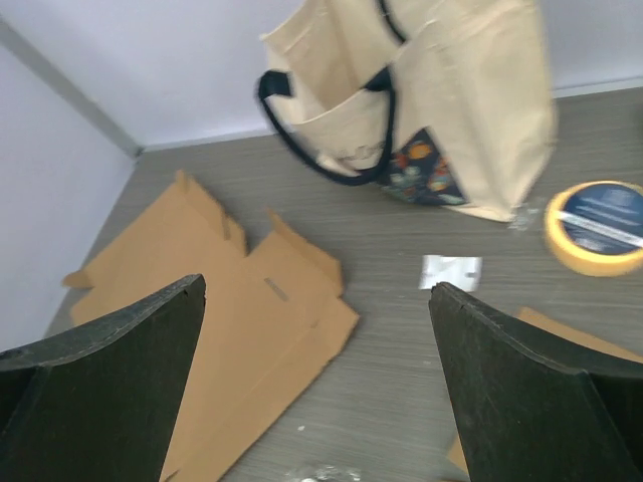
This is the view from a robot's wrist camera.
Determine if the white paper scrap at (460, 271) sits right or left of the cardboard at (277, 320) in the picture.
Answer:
right
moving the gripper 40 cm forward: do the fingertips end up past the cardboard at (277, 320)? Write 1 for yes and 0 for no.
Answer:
1
